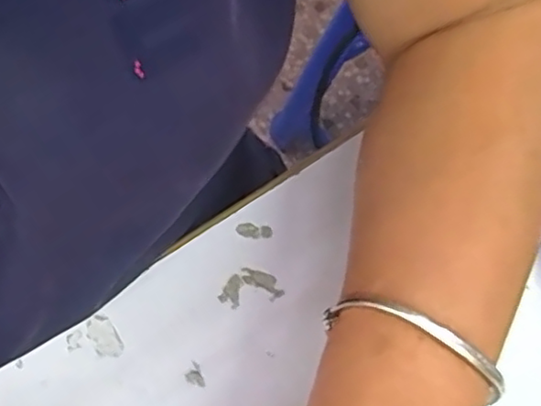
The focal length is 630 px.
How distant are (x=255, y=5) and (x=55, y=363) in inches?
7.59

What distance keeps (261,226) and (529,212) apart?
135 millimetres

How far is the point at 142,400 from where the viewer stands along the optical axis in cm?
29.9

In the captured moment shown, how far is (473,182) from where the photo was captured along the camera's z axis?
0.237 metres

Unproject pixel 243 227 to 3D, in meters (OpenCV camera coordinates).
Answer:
(-0.015, 0.013, 0.332)

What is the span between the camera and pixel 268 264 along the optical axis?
0.327 m

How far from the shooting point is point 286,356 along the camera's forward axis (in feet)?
1.019

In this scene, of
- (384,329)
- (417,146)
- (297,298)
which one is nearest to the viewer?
(384,329)

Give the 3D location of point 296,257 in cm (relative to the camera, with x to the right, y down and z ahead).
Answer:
(1.2, 2.8, 32.9)

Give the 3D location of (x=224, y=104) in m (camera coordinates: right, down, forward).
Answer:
(-0.018, -0.036, 0.240)

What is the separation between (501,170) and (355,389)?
0.305 feet

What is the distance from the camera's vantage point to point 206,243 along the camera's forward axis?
32.7 cm

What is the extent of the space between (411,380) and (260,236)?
13.6 cm

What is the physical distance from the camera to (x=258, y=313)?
318 millimetres

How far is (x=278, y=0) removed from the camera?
0.754ft

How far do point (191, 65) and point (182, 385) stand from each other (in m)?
0.162

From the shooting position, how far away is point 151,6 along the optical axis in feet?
0.642

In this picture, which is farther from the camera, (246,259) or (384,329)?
(246,259)

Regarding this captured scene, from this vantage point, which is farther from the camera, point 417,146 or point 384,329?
point 417,146

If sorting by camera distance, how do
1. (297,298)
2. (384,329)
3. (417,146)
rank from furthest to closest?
(297,298), (417,146), (384,329)

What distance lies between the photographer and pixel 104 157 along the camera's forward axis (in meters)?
0.218

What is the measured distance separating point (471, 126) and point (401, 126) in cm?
2.9
